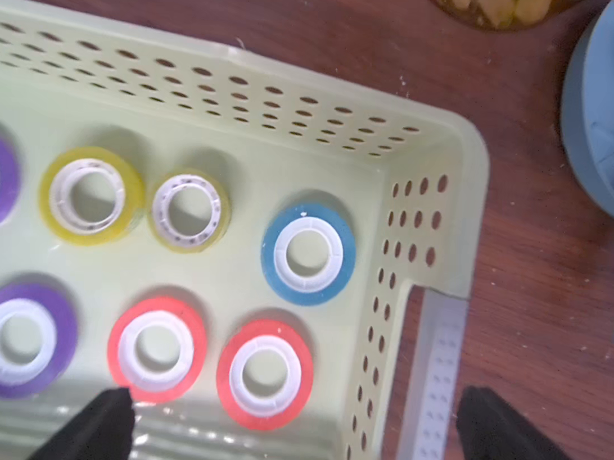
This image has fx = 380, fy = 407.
gripper aperture needed for the yellow roll near (x=78, y=163) in inches? Answer in JSON. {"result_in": 2.1}
Hey, how wide's the blue-tinted tape roll near (x=299, y=290) in inches? Answer in JSON. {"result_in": 2.2}
Estimate how far the blue-tinted tape roll near (x=299, y=290) lies from the yellow roll near (x=78, y=163) in the physical scene. (in inches) Answer in JSON. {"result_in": 5.5}
